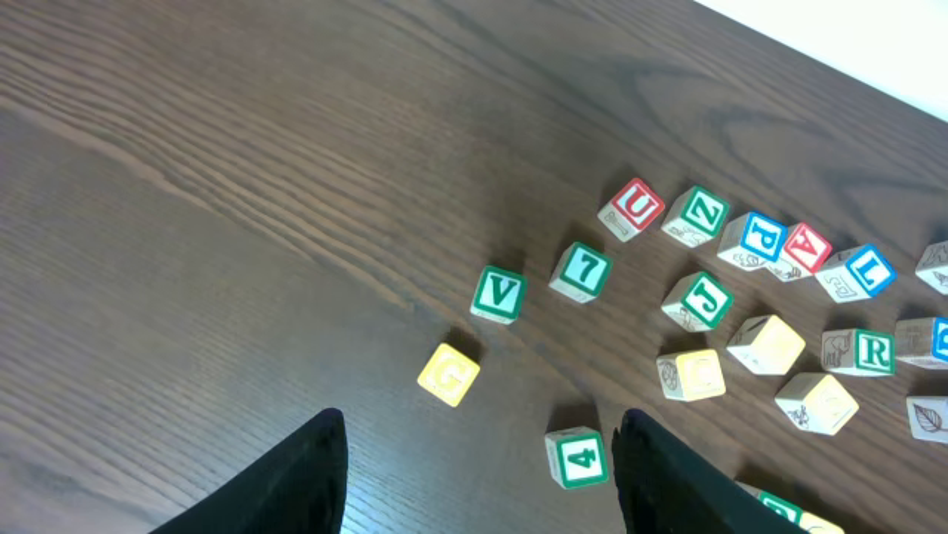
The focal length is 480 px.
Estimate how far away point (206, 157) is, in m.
0.35
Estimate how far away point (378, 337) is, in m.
0.33
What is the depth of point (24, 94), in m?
0.35
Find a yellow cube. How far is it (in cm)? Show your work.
Pixel: (448, 373)
Endpoints: (435, 395), (463, 351)
Apparent span = √((463 − 435)² + (395 − 351)²) = 52 px
Physical span ≈ 3.2 cm
Depth = focal length × physical span / apparent span = 480 × 3.2 / 52 = 29.5 cm
